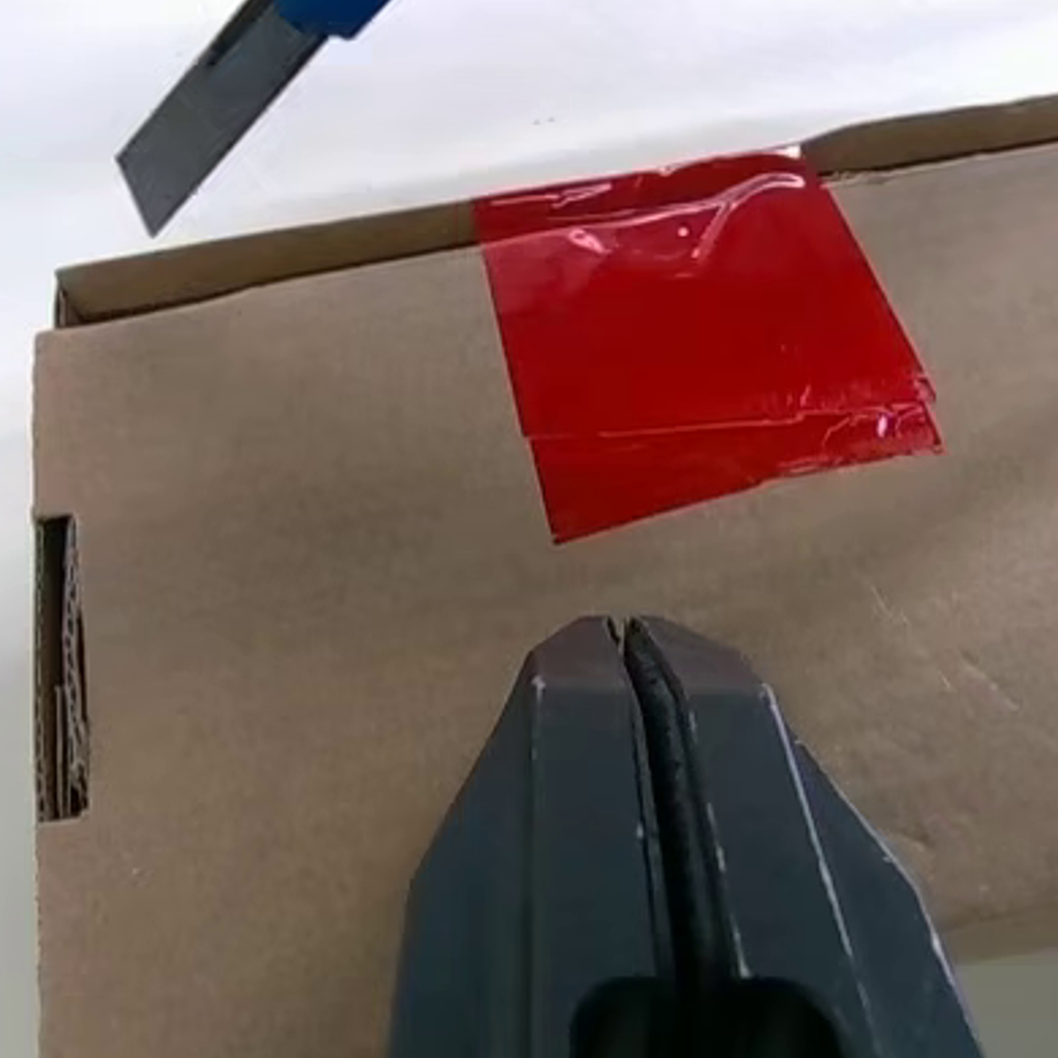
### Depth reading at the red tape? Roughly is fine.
The depth is 12 cm.

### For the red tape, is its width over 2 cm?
Yes.

